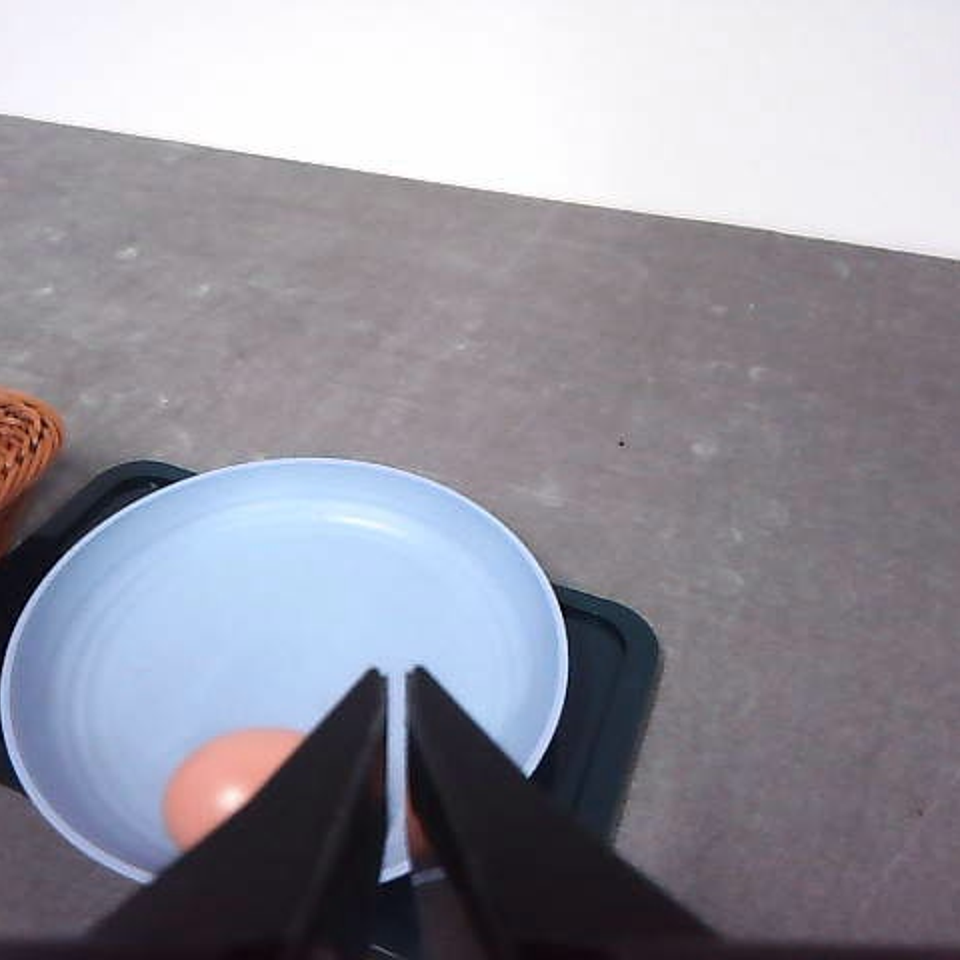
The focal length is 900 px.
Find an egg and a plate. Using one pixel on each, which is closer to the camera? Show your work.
Egg: at (223, 775), depth ~ 26.6 cm
Plate: at (227, 605), depth ~ 36.7 cm
Depths: 26.6 < 36.7
Answer: egg
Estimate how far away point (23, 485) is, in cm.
35.5
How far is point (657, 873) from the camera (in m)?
0.29
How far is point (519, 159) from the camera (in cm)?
69.2
